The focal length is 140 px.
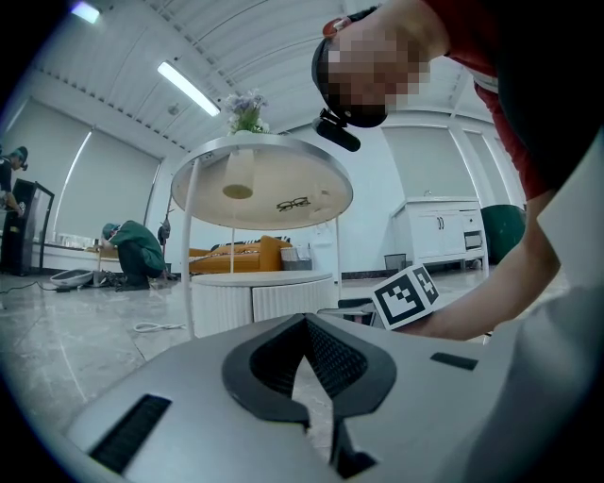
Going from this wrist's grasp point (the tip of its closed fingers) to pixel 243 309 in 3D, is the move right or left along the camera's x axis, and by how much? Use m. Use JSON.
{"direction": "left", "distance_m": 0.118}

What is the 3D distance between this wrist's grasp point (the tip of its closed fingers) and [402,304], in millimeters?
132

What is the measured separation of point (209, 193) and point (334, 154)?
2266mm

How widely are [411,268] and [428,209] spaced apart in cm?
149.6

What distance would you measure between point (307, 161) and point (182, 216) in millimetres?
3570

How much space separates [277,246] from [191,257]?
157.5cm

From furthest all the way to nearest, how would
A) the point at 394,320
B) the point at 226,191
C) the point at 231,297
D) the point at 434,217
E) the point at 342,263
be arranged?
the point at 342,263 > the point at 434,217 > the point at 226,191 > the point at 231,297 > the point at 394,320

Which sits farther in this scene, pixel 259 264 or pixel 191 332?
pixel 259 264

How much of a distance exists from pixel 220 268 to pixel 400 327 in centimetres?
188.5

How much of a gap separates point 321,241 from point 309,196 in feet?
3.82

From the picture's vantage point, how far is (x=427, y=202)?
111.6 cm

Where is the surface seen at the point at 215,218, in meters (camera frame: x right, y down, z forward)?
(-0.363, -0.098, 0.540)

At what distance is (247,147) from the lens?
209 mm

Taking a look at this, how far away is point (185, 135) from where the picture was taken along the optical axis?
211.7 cm

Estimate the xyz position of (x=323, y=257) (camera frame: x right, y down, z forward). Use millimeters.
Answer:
(235, 175, 1586)

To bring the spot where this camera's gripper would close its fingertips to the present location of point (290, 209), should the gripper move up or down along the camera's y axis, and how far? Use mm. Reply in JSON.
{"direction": "up", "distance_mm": 186}

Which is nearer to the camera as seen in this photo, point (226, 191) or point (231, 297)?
point (231, 297)

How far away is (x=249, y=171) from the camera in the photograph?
297 millimetres

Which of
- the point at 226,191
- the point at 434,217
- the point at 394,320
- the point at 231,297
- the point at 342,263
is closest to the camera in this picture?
the point at 394,320

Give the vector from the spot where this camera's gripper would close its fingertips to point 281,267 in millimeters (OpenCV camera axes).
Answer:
(-251, 251, 1535)

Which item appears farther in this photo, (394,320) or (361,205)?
(361,205)

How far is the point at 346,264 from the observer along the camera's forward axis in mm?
1788

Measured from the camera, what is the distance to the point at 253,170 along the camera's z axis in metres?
0.30

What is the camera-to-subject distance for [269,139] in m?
0.21

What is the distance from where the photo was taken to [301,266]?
1.40 metres

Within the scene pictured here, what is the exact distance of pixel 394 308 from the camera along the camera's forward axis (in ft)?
0.52

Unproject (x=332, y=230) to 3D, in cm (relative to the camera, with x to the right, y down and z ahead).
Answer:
(34.7, -12.6, 160.3)
